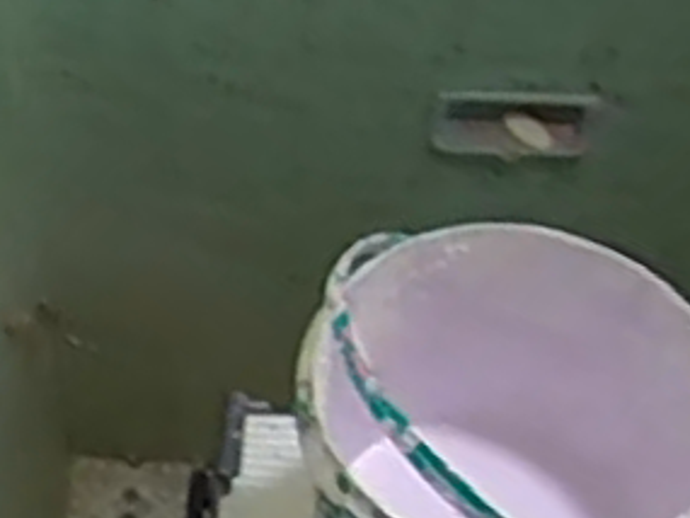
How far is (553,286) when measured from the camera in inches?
24.27

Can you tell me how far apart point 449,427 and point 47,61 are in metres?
1.433

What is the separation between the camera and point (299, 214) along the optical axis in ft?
7.200

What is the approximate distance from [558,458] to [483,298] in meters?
0.121

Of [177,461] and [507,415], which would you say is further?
[177,461]

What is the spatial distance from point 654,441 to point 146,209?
1.575 metres

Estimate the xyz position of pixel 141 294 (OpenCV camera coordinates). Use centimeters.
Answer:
(-33.6, 5.8, 225.9)

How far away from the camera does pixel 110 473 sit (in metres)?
2.738

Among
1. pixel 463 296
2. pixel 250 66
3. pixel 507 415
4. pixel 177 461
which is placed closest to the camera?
pixel 463 296

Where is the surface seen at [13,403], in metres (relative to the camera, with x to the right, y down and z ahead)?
(-0.624, 0.272, 2.548)

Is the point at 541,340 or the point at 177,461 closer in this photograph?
the point at 541,340

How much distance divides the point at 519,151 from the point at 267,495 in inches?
59.58

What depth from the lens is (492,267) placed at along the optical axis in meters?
0.612

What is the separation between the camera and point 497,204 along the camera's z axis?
220.4cm

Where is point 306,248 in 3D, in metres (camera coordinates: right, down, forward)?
(-0.063, -0.018, 2.237)

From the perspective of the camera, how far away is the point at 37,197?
211.9 centimetres

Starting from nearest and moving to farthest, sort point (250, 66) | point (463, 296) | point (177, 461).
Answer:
point (463, 296) → point (250, 66) → point (177, 461)

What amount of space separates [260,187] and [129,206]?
21.1 cm

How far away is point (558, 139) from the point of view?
2150 millimetres

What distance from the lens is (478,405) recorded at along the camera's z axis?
69.0 centimetres

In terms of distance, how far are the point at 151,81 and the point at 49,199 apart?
0.267 meters

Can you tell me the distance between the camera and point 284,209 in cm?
218.8

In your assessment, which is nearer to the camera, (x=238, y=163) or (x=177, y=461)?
(x=238, y=163)
